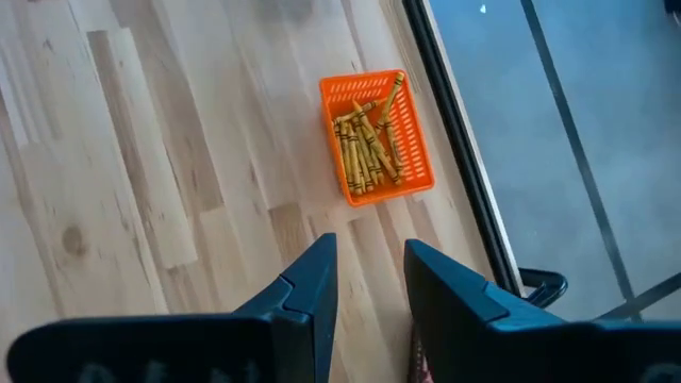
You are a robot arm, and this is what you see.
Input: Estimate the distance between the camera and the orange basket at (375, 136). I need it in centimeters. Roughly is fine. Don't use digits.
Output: forty-five centimetres
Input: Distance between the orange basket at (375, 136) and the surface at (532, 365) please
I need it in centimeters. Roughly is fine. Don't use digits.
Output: forty-one centimetres
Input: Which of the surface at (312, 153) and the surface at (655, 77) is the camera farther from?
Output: the surface at (655, 77)
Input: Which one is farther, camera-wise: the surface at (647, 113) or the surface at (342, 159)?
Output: the surface at (647, 113)
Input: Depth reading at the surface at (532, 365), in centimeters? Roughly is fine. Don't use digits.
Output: five centimetres
